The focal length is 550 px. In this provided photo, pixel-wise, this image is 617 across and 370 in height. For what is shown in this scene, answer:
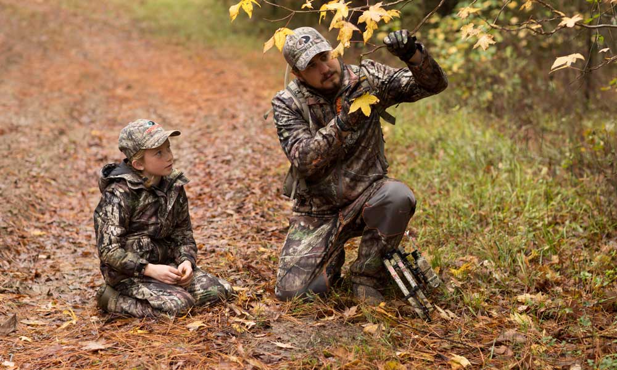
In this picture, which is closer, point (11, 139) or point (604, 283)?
point (604, 283)

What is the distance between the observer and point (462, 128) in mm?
7672

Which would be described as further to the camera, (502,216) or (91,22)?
(91,22)

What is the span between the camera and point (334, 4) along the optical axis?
3059mm

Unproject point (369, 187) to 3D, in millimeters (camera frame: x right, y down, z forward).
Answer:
(469, 16, 4180)

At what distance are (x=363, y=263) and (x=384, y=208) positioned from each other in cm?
46

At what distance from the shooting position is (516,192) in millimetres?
5664

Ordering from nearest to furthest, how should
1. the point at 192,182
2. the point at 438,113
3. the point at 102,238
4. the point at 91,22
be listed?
the point at 102,238
the point at 192,182
the point at 438,113
the point at 91,22

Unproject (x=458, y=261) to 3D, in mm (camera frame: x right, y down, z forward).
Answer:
(1284, 654, 4699)

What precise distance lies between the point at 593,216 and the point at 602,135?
1396mm

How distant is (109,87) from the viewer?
1284 centimetres

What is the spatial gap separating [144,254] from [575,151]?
4769 millimetres

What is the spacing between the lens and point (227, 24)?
65.2ft

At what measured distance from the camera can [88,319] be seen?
4.05 meters

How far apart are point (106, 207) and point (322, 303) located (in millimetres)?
1707

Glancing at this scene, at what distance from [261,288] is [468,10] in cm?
257

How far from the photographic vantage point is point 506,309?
3.96 metres

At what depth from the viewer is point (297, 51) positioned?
12.7 feet

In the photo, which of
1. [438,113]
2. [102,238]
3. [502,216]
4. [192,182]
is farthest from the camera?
[438,113]

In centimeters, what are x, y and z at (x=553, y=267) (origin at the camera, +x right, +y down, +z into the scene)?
(204, 69, 457)

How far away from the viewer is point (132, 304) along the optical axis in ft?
13.0

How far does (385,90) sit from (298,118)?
0.70m

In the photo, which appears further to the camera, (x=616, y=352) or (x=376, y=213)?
(x=376, y=213)
